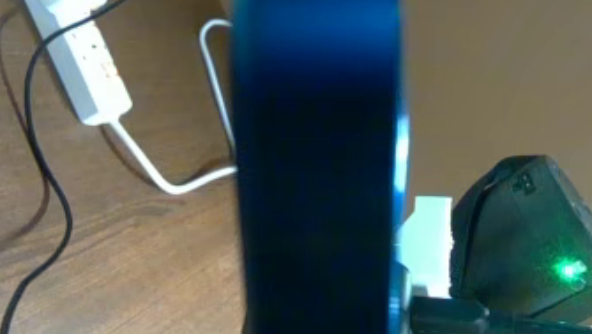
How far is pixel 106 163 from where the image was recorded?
1.845ft

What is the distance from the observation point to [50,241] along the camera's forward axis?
18.35 inches

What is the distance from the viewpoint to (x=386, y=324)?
0.058 metres

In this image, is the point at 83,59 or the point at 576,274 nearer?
the point at 576,274

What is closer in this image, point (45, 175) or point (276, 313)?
point (276, 313)

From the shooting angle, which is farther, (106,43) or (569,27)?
(569,27)

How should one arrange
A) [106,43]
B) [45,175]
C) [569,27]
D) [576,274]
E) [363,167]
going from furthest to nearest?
[569,27]
[106,43]
[45,175]
[576,274]
[363,167]

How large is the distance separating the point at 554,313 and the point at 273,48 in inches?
8.69

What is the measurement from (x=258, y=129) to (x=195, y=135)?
2.268 feet

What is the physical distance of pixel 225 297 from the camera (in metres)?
0.656

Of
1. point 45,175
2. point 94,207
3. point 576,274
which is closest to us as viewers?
point 576,274

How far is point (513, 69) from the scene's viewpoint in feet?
2.724

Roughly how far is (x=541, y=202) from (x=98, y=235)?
1.303ft

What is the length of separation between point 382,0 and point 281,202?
0.82 inches

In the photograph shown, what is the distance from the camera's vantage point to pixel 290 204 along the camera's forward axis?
5.4 centimetres

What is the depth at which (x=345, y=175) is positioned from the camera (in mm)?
53

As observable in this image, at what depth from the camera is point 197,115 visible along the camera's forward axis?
754 millimetres

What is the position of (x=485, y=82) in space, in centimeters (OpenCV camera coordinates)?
(28.5, -12.7, 84.6)

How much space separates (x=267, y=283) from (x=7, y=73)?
0.505m

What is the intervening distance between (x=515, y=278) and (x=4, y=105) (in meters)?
0.418

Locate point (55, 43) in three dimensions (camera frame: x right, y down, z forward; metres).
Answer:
(-0.220, -0.114, 0.545)

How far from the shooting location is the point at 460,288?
24.1cm

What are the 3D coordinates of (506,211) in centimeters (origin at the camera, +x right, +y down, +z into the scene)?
(8.9, 1.9, 23.7)
